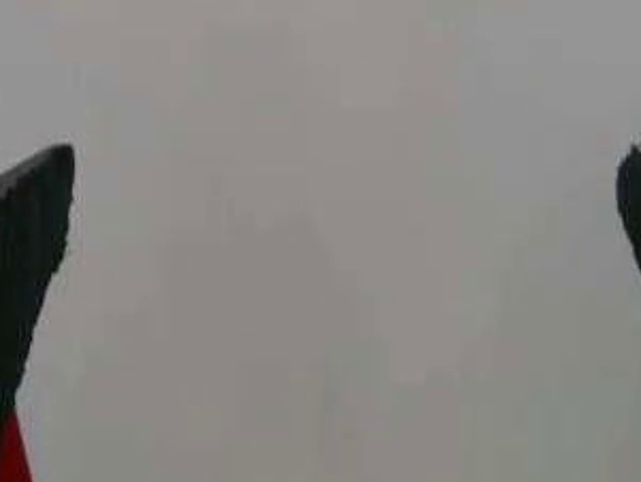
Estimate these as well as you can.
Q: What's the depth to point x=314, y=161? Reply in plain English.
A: The camera is 49.6 cm from point x=314, y=161.
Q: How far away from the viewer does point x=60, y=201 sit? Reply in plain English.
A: Estimated at 11.7 cm.
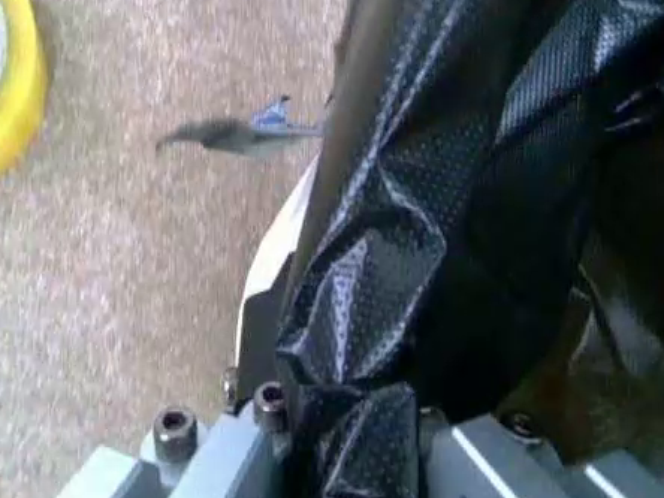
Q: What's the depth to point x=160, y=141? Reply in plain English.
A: The camera is 34.3 cm from point x=160, y=141.
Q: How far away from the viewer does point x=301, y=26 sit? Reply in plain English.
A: Estimated at 39.6 cm.
